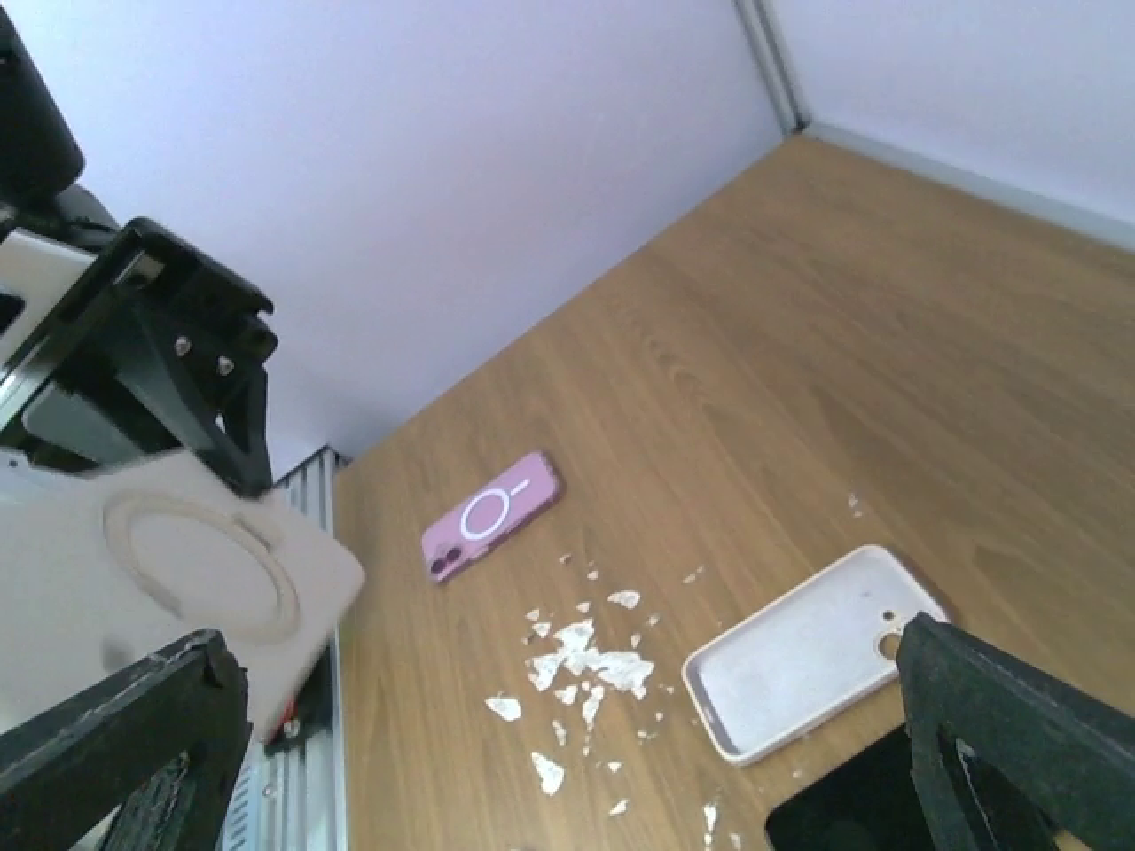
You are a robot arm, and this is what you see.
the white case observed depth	414 mm
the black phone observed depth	350 mm
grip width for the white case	77 mm
